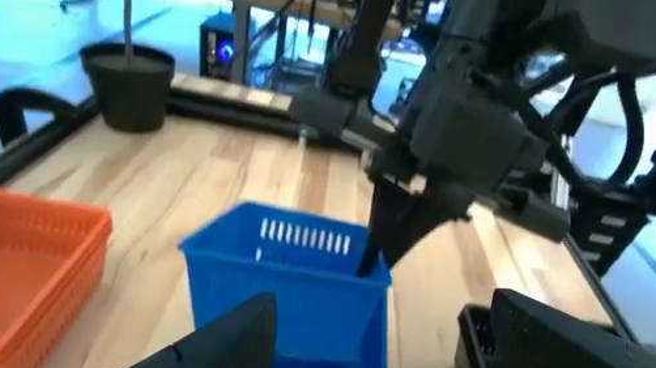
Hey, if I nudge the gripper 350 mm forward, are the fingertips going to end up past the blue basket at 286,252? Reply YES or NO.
YES
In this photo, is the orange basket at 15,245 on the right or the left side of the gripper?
Left
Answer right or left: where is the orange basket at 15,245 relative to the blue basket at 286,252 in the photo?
Left
